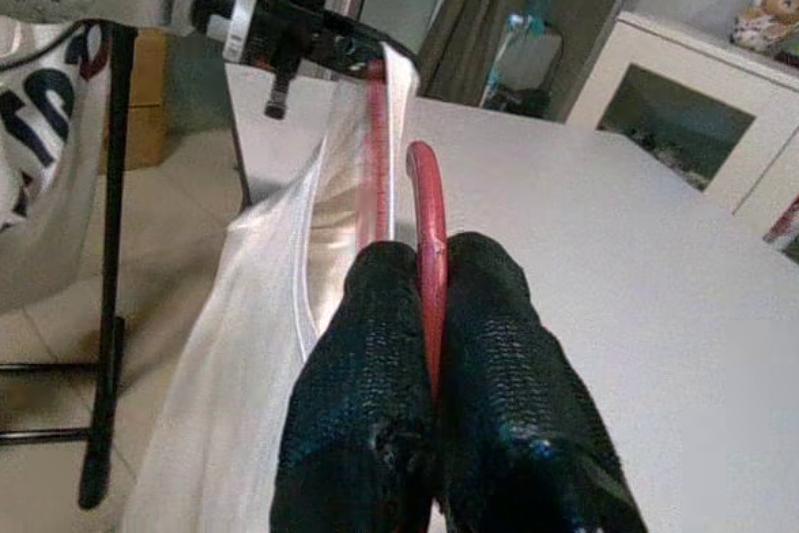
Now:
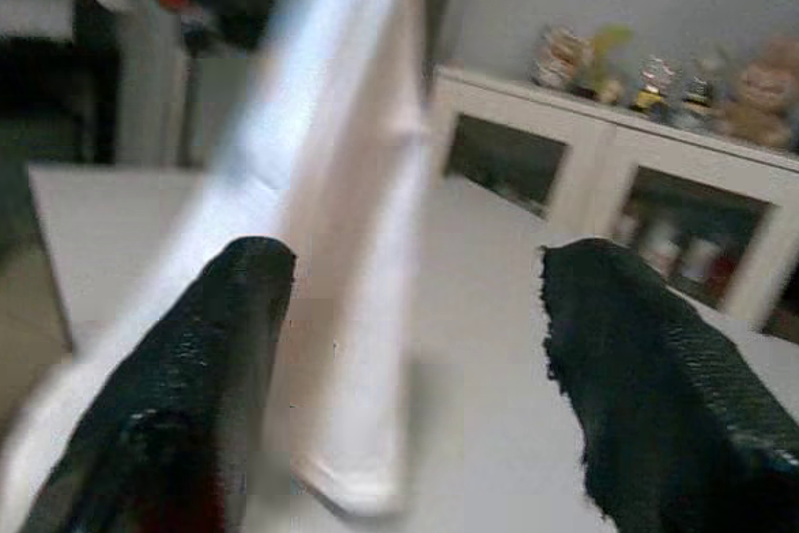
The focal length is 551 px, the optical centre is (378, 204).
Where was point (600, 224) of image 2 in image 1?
[767, 210]
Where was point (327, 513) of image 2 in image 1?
hidden
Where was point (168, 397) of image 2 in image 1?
on the gripper
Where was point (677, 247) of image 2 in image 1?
out of view
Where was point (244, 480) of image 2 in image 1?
on the gripper
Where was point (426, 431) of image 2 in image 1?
hidden
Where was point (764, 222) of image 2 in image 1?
out of view
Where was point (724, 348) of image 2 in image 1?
on the gripper
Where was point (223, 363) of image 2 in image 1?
on the gripper
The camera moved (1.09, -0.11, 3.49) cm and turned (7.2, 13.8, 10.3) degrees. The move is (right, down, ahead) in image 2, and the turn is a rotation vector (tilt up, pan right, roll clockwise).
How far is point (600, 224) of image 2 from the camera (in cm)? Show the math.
Match in image 1: (767, 210)
Lens distortion: small
Corrected for the turn = (767, 210) rotated by (-7.2, -13.8, -10.3) degrees = (597, 224)
Disparity in x = 597 - 600 = -3 px, too small to triangulate
Depth by eye: about 114.4 cm
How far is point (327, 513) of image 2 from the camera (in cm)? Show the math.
Match in image 1: hidden, so can't triangulate
Depth by eye: about 32.2 cm
